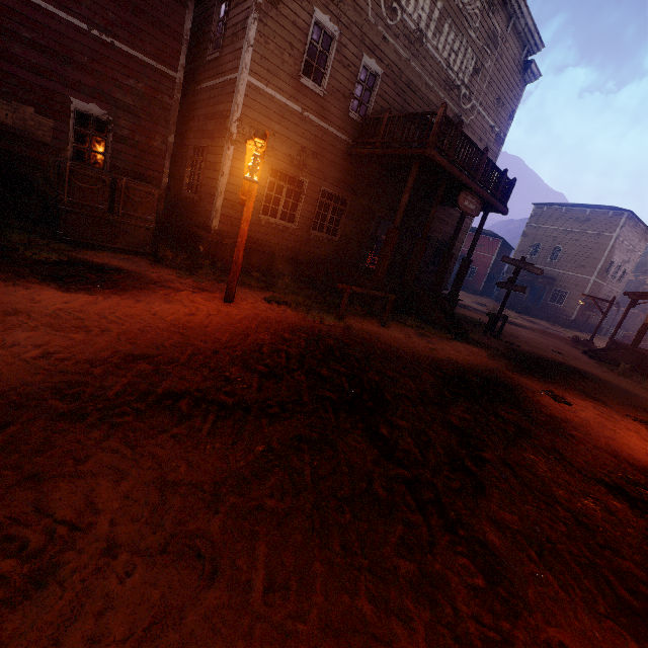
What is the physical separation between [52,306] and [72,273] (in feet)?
6.23

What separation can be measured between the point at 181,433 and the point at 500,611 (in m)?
2.62

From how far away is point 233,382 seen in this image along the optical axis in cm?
386

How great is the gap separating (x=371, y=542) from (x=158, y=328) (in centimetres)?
390

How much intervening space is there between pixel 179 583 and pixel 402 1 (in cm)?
1445

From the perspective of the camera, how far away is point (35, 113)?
26.5ft

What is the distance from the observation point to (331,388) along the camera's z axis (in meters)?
4.45

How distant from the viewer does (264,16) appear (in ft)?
25.8

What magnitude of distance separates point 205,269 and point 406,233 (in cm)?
926

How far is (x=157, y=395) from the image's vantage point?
319cm

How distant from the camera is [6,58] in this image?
7.46 meters

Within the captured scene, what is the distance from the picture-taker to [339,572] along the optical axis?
2.03 metres

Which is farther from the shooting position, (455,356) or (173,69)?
(173,69)

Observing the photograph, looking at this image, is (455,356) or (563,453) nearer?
(563,453)

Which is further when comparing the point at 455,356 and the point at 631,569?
the point at 455,356

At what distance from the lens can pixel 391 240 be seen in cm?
974

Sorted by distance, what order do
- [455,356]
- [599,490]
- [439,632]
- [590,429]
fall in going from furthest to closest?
[455,356] → [590,429] → [599,490] → [439,632]

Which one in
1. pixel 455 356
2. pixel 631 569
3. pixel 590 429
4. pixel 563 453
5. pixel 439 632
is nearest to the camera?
pixel 439 632

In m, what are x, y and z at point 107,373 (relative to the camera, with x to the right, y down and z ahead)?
(-2.21, 0.50, 3.31)

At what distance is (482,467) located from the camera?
365 cm

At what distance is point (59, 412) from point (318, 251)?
9.86 m

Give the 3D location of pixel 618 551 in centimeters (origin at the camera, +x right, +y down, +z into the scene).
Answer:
(269, 208, 297)

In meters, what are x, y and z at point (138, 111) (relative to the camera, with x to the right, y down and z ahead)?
(-5.34, -6.10, 9.31)
